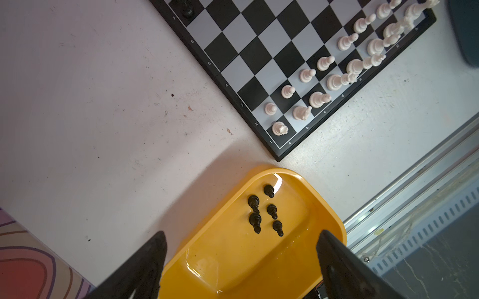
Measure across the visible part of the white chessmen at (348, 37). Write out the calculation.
Real span: about 2.8 cm
Edge pixels: (339, 48), (354, 32)
Span in the image = sqrt((354 - 339)^2 + (48 - 32)^2) = 22 px
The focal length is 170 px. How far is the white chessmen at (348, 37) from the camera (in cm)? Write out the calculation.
Distance from the camera = focal length * real span / span in the image = 170 * 2.8 / 22 = 21.6 cm
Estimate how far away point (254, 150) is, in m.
0.256
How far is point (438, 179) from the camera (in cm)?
28.3
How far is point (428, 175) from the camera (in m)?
0.282
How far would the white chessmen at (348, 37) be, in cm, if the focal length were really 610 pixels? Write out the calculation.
Distance from the camera = focal length * real span / span in the image = 610 * 2.8 / 22 = 77.6 cm
